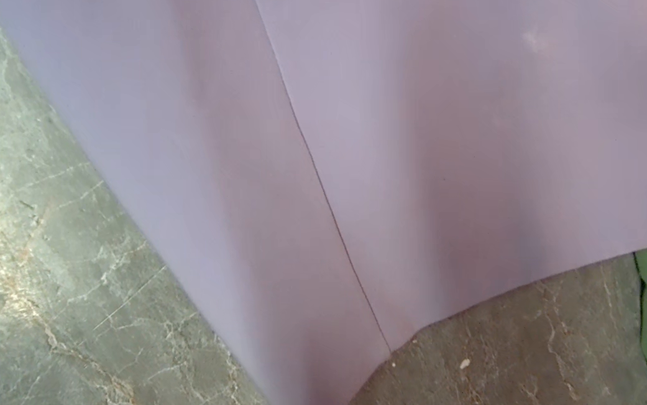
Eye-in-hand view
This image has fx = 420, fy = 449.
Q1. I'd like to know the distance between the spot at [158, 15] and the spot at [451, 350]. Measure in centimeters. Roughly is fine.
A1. 19

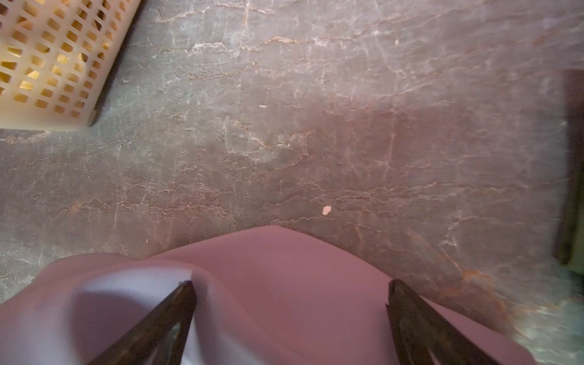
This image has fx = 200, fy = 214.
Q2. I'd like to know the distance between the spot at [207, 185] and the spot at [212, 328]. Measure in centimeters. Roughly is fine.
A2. 12

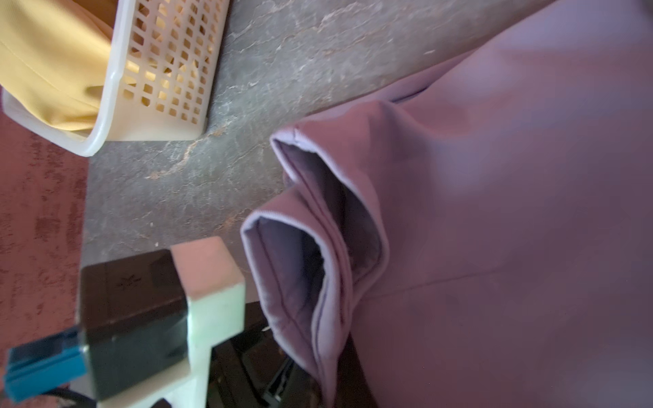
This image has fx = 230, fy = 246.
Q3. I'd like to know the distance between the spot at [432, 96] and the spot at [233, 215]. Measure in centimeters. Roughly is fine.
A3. 21

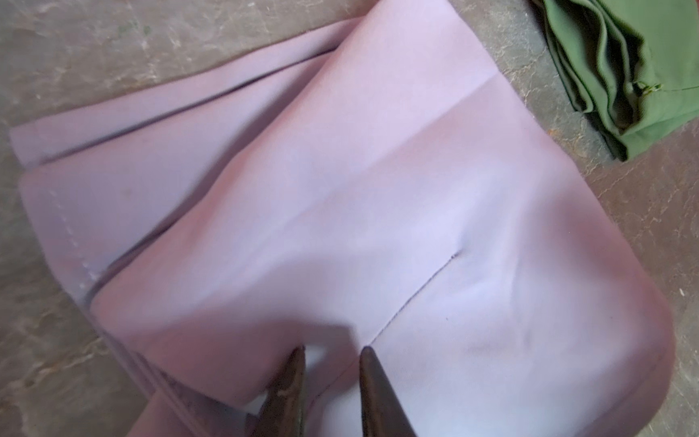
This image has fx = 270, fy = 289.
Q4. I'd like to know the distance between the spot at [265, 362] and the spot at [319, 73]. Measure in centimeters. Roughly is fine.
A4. 11

